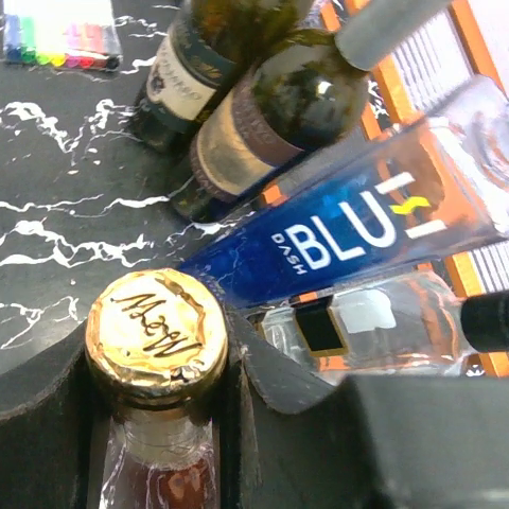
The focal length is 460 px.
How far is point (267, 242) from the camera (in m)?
0.29
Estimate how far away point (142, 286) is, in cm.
10.6
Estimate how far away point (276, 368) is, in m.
0.09
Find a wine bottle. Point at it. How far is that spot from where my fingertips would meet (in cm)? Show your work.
Where the fingertips would meet: pixel (167, 313), depth ≈ 14.9 cm
Wine bottle: pixel (292, 106), depth ≈ 26.4 cm
Ahead = object depth − fingertip depth = 26.4 − 14.9 = 11.5 cm
Right of the fingertips ≈ 6.6 cm
Down from the fingertips ≈ -10.5 cm
Distance = √(ahead² + right² + down²) = √(11.5² + 6.6² + (-10.5)²) = 16.9 cm
